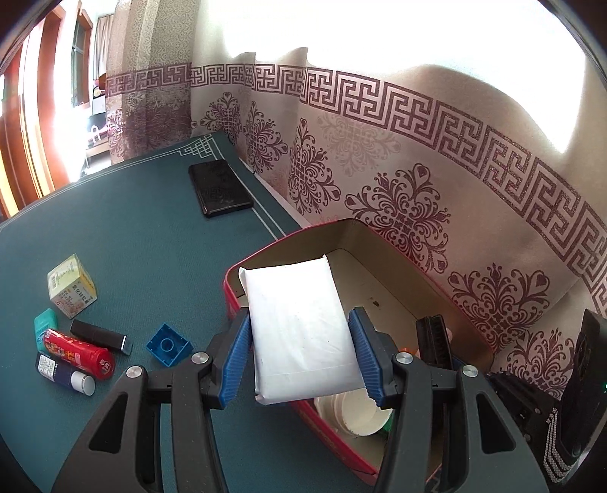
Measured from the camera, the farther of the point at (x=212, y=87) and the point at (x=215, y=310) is the point at (x=212, y=87).
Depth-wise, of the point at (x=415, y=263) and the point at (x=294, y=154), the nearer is the point at (x=415, y=263).
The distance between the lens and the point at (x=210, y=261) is 10.4 inches.
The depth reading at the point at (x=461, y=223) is 7.1 inches.
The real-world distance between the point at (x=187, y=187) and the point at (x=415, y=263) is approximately 14.5 inches.
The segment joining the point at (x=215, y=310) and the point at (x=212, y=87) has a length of 18.3 inches.
